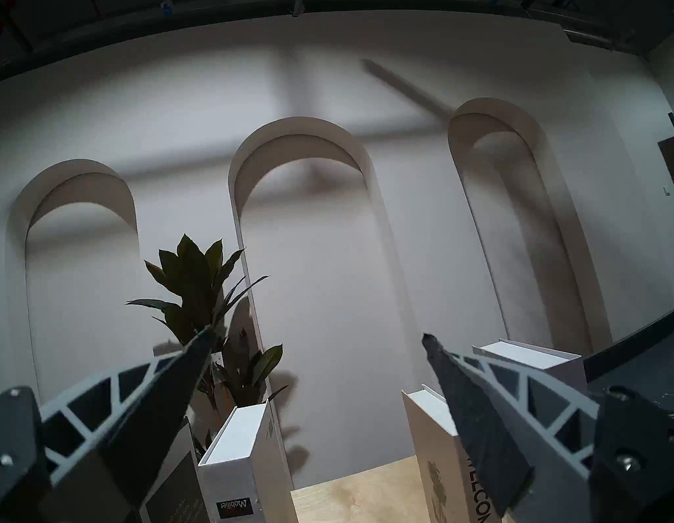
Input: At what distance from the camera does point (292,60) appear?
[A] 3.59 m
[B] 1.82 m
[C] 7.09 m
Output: B
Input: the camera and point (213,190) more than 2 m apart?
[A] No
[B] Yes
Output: A
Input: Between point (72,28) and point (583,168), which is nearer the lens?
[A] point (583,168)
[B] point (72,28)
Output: A
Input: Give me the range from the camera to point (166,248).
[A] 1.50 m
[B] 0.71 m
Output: A
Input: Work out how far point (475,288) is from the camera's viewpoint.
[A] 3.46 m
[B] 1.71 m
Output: B
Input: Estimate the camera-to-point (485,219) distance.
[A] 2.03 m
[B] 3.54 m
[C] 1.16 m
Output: A
